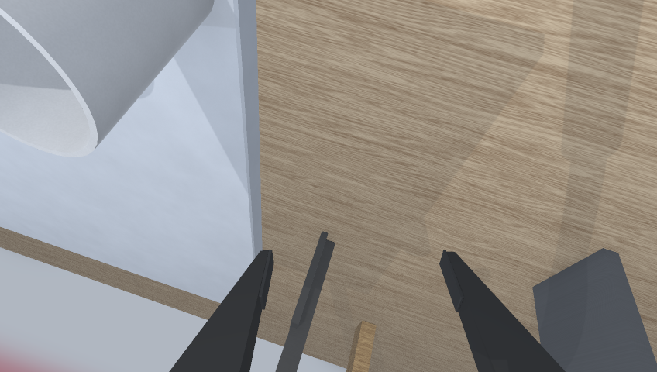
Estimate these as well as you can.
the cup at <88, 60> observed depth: 11.1 centimeters
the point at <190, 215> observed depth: 41.8 centimeters
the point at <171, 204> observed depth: 40.7 centimeters
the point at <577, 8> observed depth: 68.6 centimeters
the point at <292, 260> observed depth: 203.2 centimeters
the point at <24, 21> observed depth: 9.4 centimeters
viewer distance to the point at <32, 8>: 9.7 centimeters
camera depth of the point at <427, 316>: 210.5 centimeters
